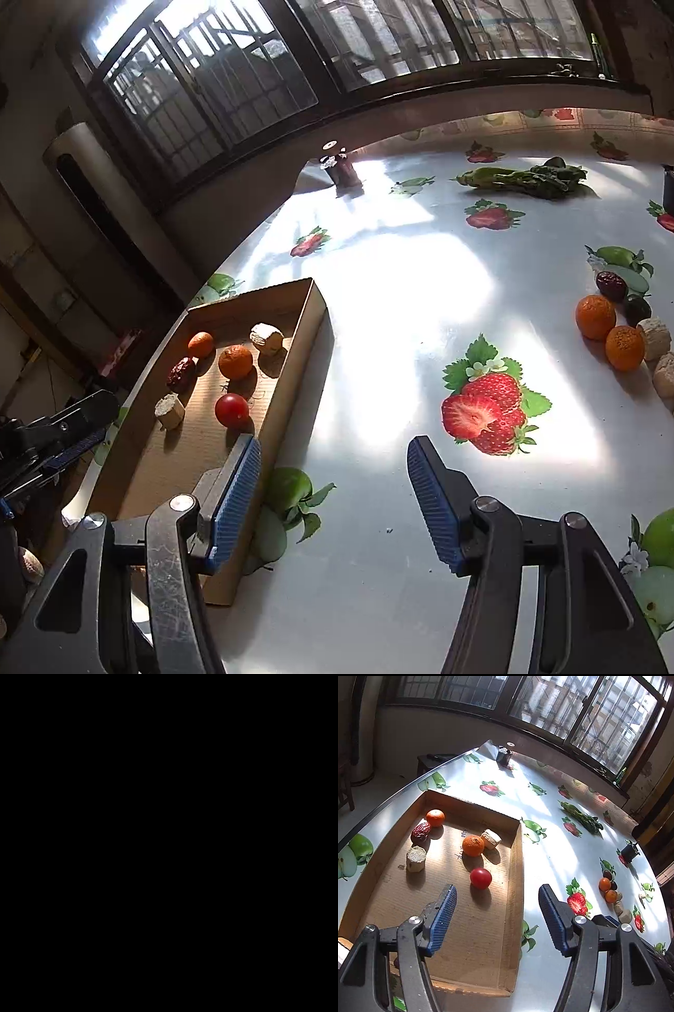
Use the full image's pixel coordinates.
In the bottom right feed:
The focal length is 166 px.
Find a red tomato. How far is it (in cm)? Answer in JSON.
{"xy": [480, 878], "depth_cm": 22.4}
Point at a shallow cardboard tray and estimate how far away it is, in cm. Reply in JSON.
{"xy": [515, 883], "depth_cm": 24.6}
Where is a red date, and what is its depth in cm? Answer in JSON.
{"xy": [420, 832], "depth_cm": 23.6}
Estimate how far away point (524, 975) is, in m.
0.169
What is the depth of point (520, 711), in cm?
106.1
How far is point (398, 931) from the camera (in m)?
0.062
